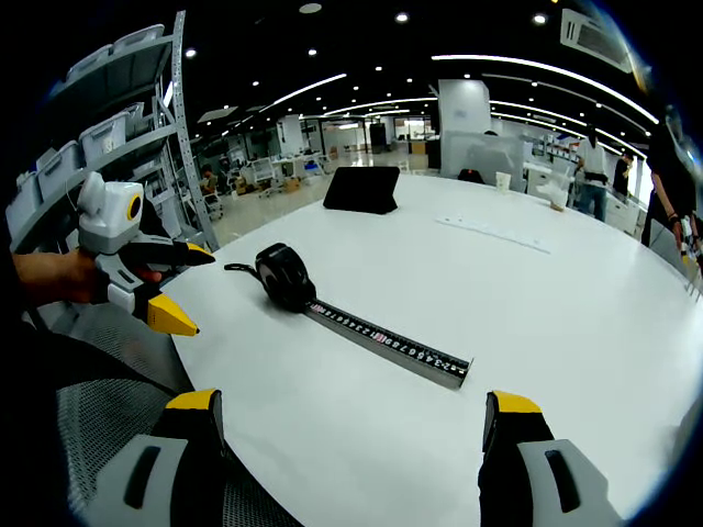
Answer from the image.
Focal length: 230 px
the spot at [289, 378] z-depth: 22.9 centimetres
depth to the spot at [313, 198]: 319.1 centimetres
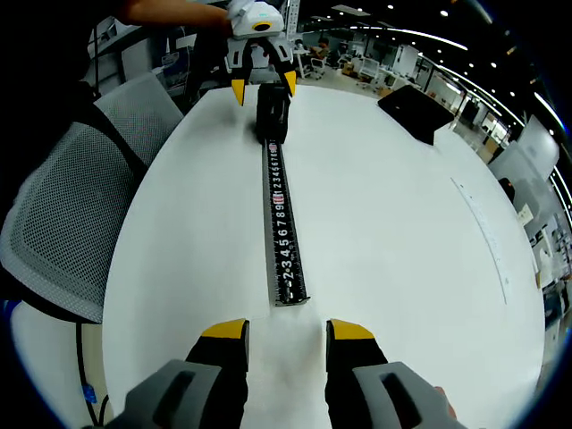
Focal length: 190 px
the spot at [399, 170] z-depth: 26.0 centimetres
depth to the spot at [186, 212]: 17.9 centimetres
